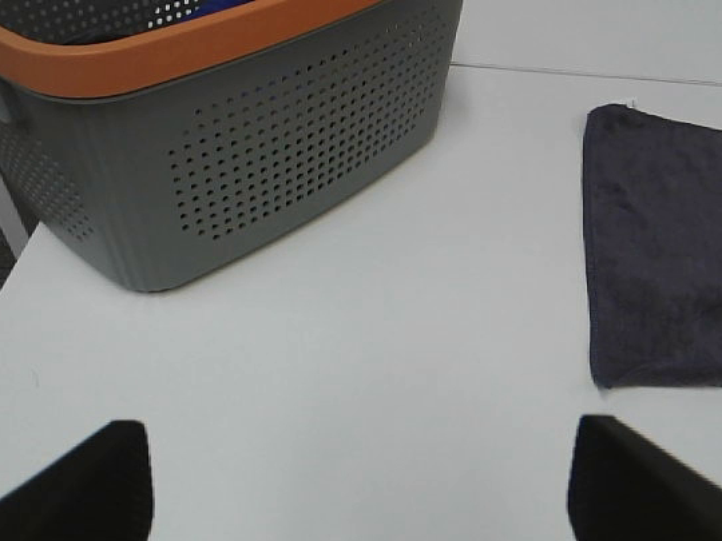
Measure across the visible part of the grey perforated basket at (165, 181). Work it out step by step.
Physical size ≈ 34.8 cm
Edge pixels: (18, 201), (438, 108)
Apparent size = √((438 - 18)² + (201 - 108)²) = 430 px
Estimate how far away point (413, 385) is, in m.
0.433
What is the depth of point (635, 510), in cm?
9.7
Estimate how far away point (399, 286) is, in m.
0.492
